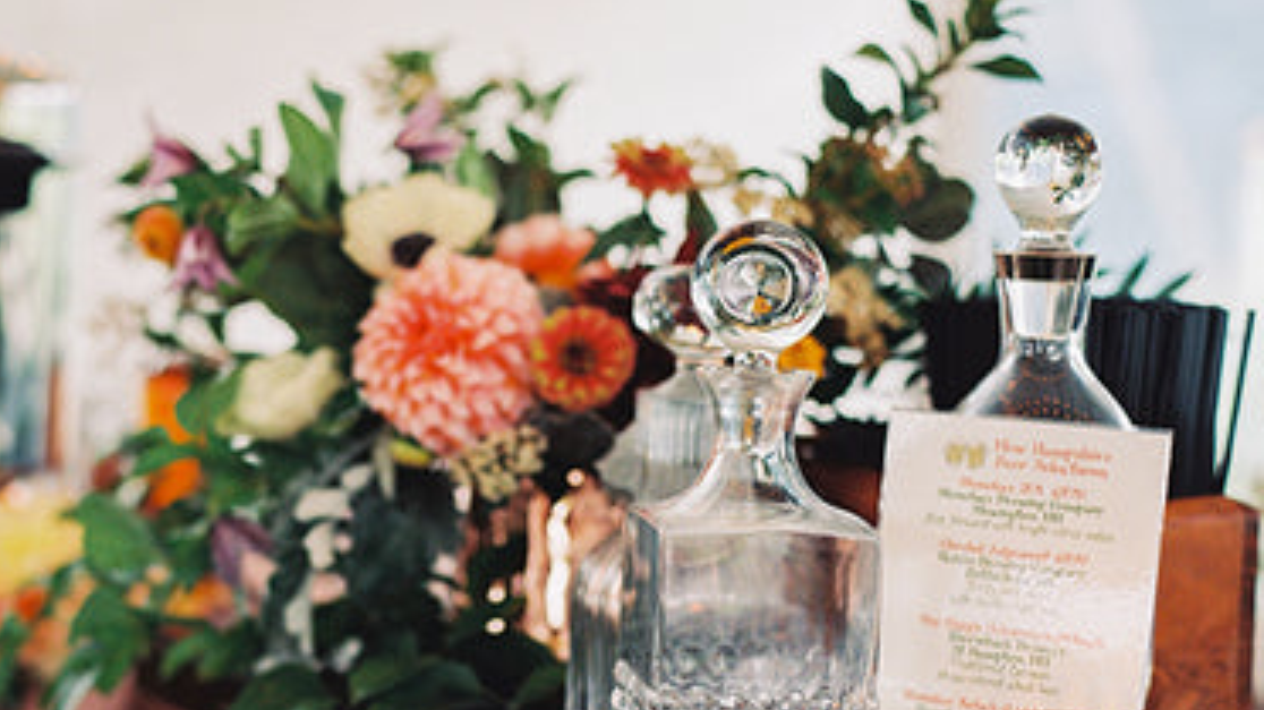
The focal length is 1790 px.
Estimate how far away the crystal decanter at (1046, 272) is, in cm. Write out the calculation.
Endpoints: (1068, 117), (1040, 419)
Real size ≈ 11.2 cm
Size in the image = √((1068 − 1040)² + (419 − 117)²) = 303 px
Distance = focal length × real size ÷ size in the image = 1790 × 11.2 ÷ 303 = 66.2 cm
